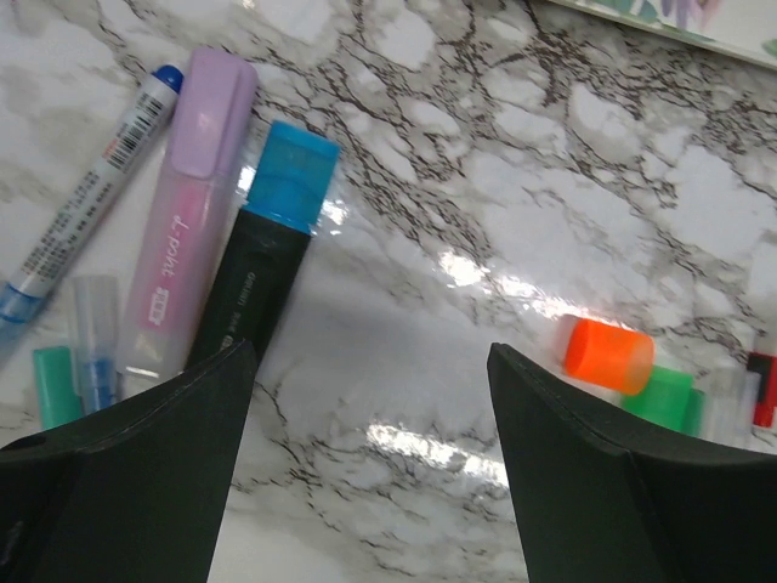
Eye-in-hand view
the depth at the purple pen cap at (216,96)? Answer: 16.0cm
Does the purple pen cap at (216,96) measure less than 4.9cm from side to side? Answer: Yep
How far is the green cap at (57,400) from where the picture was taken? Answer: 16.6cm
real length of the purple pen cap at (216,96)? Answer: 4.5cm
